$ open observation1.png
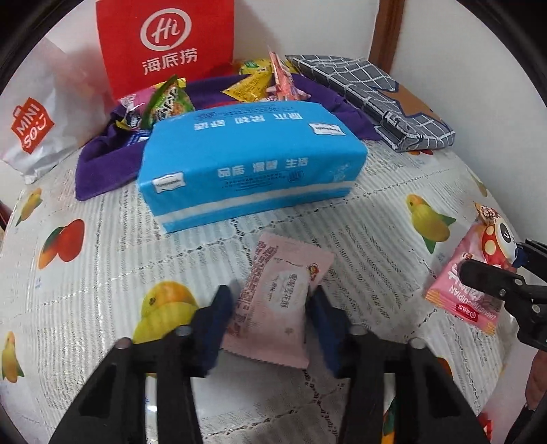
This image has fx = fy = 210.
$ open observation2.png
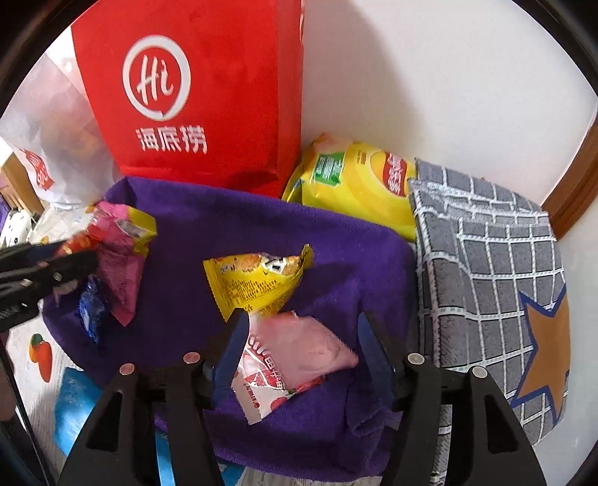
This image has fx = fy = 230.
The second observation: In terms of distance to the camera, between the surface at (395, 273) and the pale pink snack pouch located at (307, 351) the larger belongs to the surface at (395, 273).
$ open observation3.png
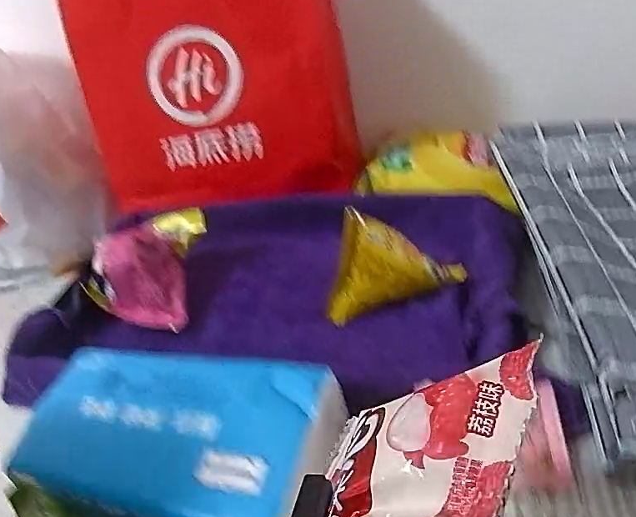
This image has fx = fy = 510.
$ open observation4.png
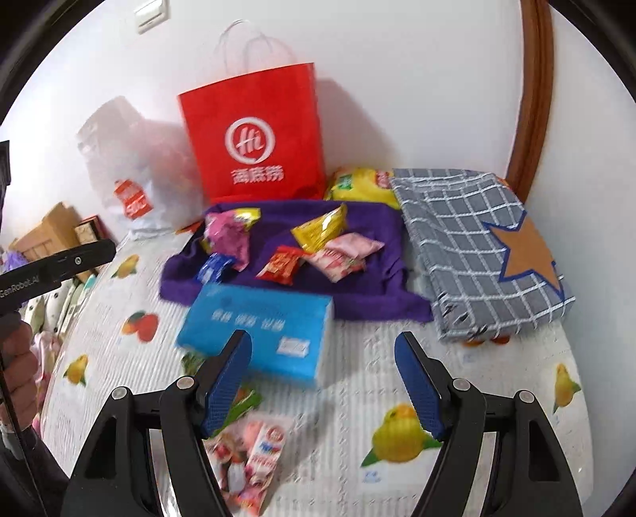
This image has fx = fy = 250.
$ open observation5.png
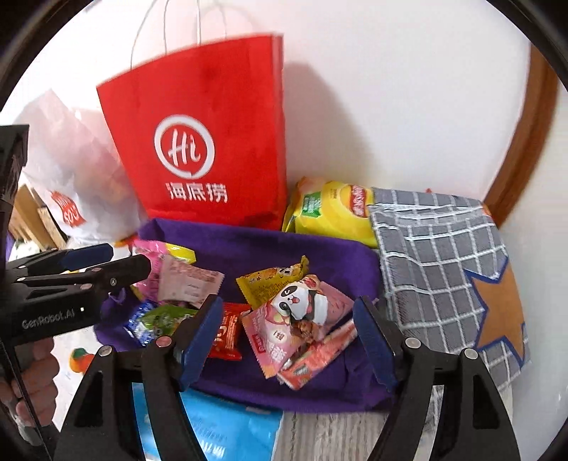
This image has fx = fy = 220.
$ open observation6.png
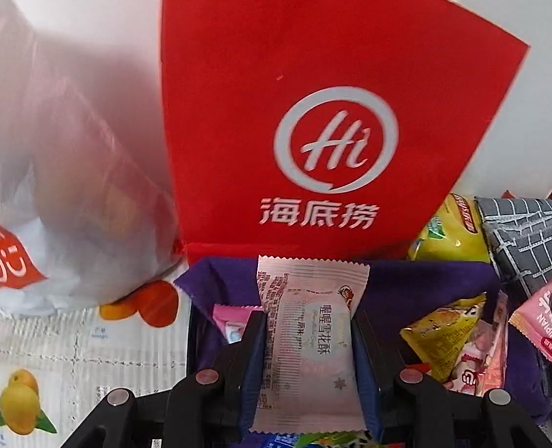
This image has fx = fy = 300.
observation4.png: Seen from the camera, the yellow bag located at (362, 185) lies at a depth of 422 mm.
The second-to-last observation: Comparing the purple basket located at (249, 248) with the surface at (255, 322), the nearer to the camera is the surface at (255, 322).
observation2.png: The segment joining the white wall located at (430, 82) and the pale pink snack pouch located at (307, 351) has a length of 291 mm.
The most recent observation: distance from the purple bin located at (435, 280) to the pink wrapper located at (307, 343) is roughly 244 mm
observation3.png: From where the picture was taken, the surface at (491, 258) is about 305 mm away.
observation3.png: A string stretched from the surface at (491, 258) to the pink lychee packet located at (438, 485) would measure 248 mm.
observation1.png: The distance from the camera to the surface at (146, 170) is 104 mm.
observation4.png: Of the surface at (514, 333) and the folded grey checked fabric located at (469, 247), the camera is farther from the folded grey checked fabric located at (469, 247).
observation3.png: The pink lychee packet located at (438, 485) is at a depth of 77 mm.
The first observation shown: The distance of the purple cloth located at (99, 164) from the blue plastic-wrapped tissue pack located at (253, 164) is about 164 mm.
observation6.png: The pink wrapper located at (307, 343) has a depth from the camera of 101 mm.
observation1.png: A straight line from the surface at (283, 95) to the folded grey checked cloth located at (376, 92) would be 267 mm long.
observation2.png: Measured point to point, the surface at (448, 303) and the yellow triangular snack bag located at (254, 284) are 133 mm apart.
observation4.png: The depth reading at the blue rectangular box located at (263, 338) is 211 mm.
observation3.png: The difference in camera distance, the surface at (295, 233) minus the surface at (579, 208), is 96 mm.
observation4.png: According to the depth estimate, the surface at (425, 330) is 266 mm from the camera.
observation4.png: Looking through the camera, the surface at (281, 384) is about 235 mm away.
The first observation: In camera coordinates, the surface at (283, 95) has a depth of 215 mm.
